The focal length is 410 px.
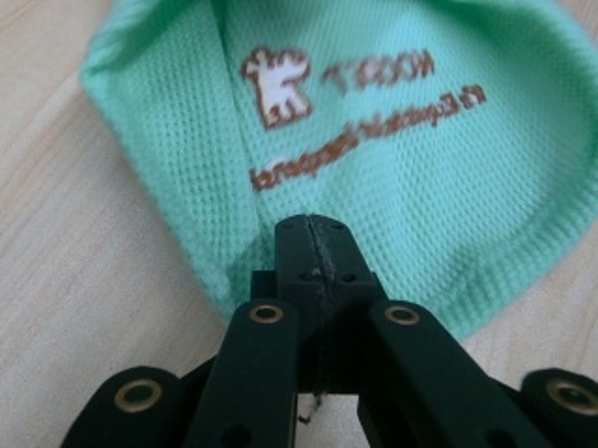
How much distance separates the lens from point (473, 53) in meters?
0.133

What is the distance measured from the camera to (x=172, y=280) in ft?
0.346

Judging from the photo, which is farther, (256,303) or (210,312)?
(210,312)

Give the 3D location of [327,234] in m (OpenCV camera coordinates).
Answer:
(0.007, 0.002, 0.094)

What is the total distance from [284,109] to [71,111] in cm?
6.6

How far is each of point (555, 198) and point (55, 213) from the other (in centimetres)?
14.0

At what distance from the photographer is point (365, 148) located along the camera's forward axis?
0.107 metres

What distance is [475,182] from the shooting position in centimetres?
11.6

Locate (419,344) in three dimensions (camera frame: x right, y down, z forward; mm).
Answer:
(19, 19, 64)

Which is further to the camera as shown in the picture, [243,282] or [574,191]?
[574,191]

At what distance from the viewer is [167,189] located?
0.309 feet

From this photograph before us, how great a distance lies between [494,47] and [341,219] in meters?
0.083

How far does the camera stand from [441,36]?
0.430 ft

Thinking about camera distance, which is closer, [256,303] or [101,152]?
[256,303]

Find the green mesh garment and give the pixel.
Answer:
(398, 120)

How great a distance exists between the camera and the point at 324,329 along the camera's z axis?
7.7 centimetres

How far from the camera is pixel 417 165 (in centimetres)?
11.2

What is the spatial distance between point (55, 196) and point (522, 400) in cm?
11.6
